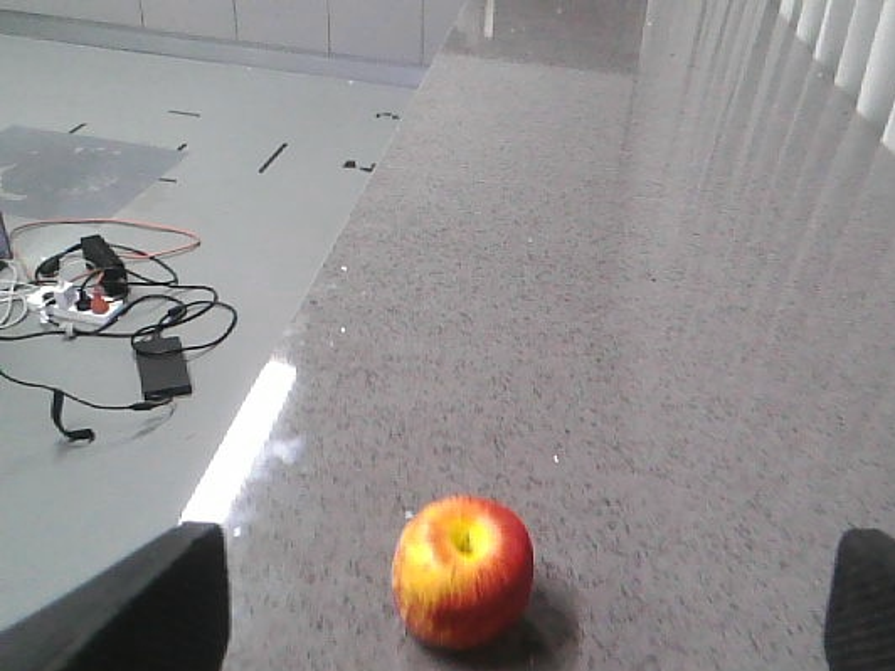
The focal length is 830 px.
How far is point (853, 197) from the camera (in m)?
1.003
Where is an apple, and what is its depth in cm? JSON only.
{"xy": [465, 555], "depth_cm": 40.6}
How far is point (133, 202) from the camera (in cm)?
260.4
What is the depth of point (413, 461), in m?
0.548
